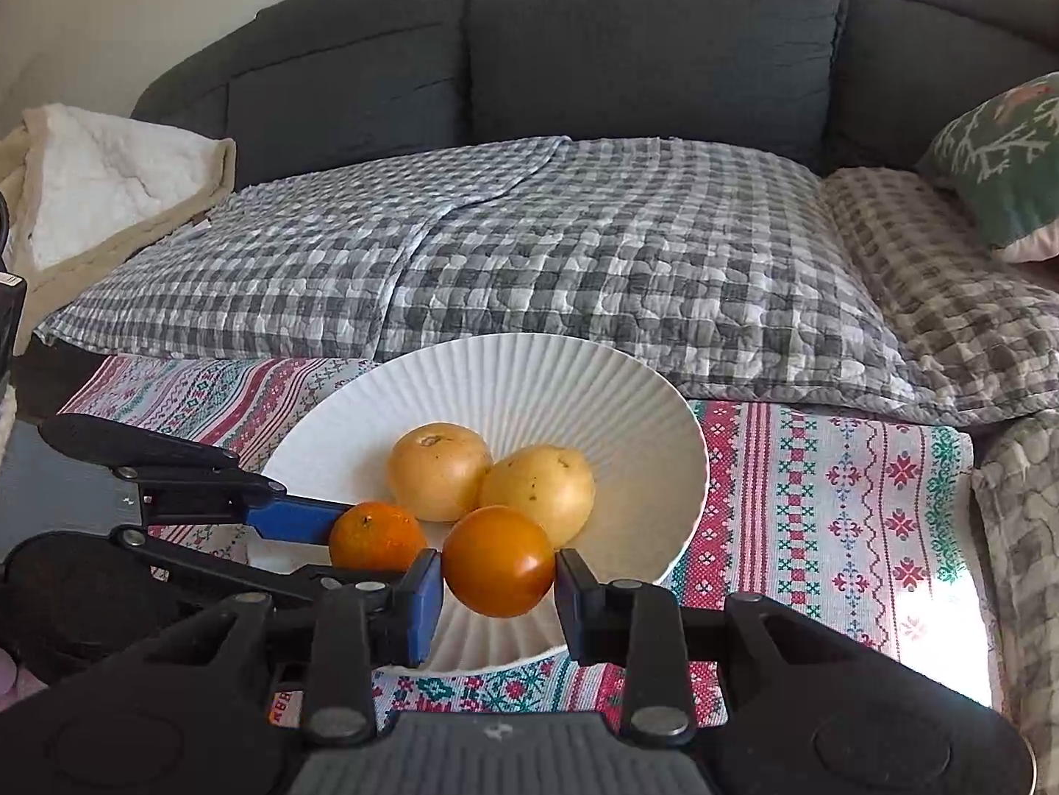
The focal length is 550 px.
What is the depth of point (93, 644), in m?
0.09
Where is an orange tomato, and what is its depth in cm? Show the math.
Position in the image: (499, 557)
Opposite edges: (465, 605), (530, 519)
Size in the image = sqrt((530 - 465)^2 + (605 - 519)^2) = 108 px
Real size: about 2.8 cm
Depth = focal length * real size / size in the image = 550 * 2.8 / 108 = 14.3 cm
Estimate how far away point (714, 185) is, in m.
0.48
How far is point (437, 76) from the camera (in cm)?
78.1
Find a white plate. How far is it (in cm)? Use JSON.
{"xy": [515, 388], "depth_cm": 30.5}
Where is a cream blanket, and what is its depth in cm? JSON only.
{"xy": [95, 188], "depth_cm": 92.6}
